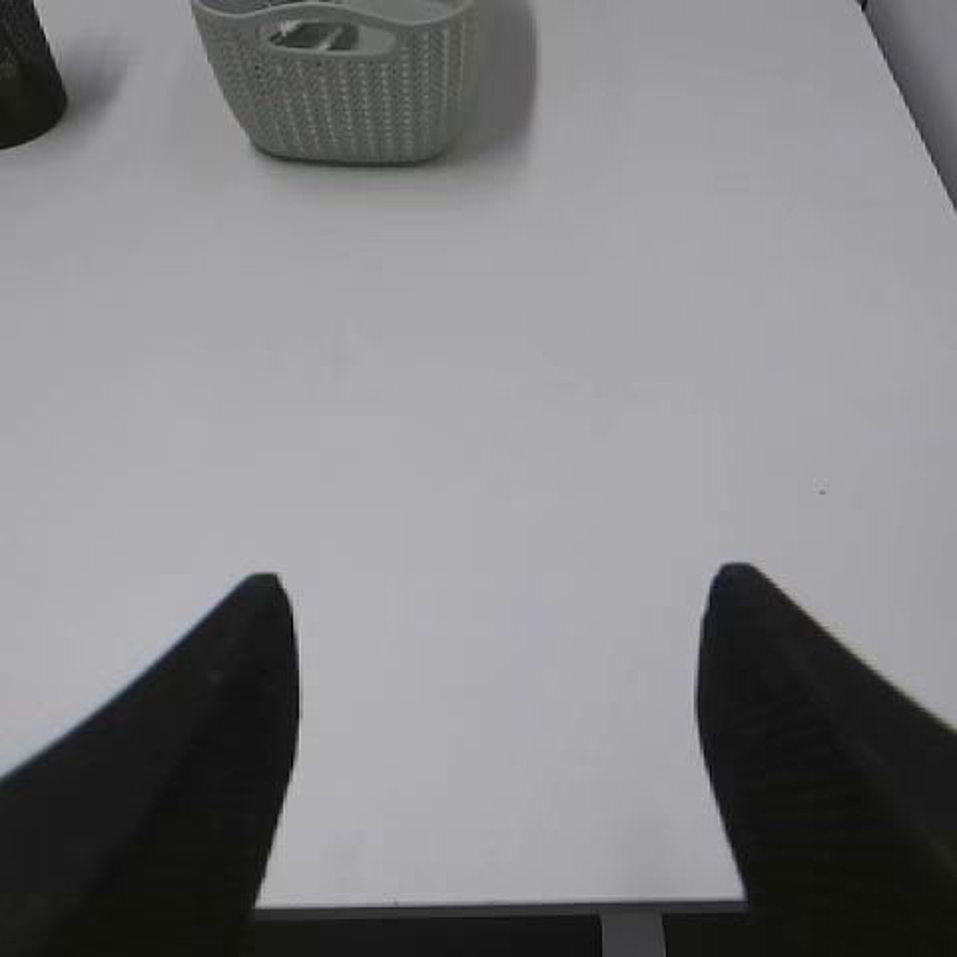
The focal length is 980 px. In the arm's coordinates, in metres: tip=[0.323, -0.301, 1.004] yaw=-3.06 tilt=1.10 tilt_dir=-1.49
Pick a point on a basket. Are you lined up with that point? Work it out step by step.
Basket: at (351, 78)
Spot straight below the gripper: below the picture
Gap right in the picture ≈ -0.067 m
Gap up in the picture ≈ 0.382 m
Picture right, in the arm's axes = (cos(yaw), sin(yaw)) = (cos(-3.06), sin(-3.06)) = (-0.997, -0.082)
Picture up, in the arm's axes = (-sin(yaw), cos(yaw)) = (0.082, -0.997)
Move = gap right · picture right + gap up · picture up = -0.067 · (-0.997, -0.082) + 0.382 · (0.082, -0.997) = (0.098, -0.375) m
Target = tip + move = (0.323, -0.301) + (0.098, -0.375) = (0.421, -0.676) m
Length of the move = √(0.098² + (-0.375)²) = 0.388 m
Lined up (within 0.02 m)? 0.388 ≥ 0.02, so no
